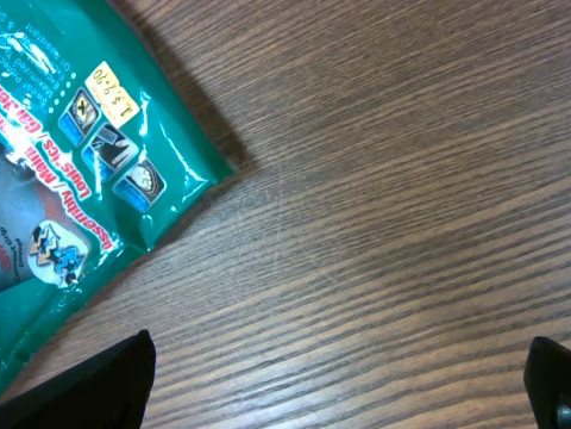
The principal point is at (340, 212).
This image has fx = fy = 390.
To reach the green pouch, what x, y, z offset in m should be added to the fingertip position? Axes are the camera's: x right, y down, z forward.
(-0.095, -0.056, 0.052)

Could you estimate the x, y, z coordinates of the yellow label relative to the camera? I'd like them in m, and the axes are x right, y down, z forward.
(-0.081, -0.039, 0.141)

